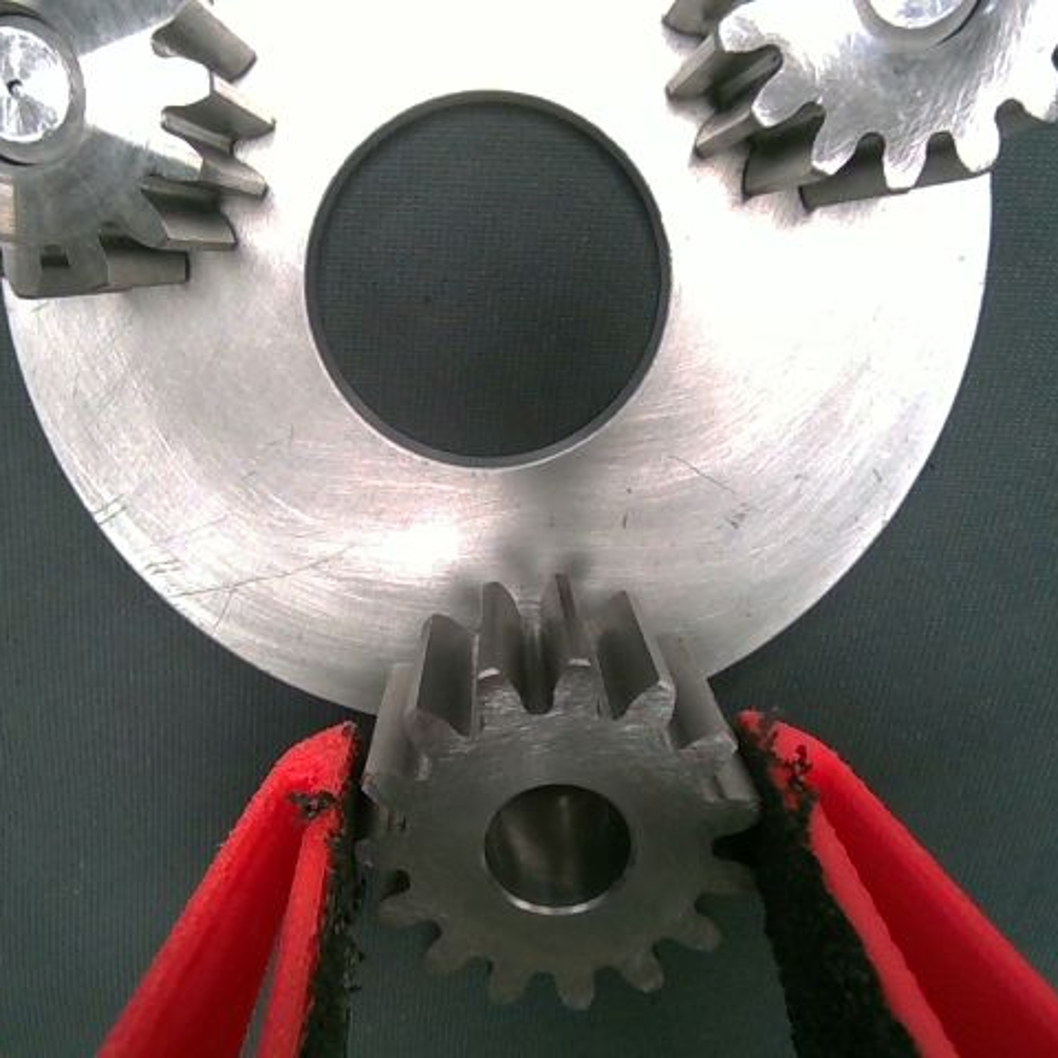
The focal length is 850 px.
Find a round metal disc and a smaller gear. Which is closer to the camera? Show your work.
Round metal disc: pixel (307, 538), depth ~ 12.8 cm
Smaller gear: pixel (558, 781), depth ~ 8.1 cm
Comparison: 8.1 < 12.8
Answer: smaller gear
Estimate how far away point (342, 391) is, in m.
0.124
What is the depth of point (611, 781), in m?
0.081
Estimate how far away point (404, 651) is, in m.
0.134
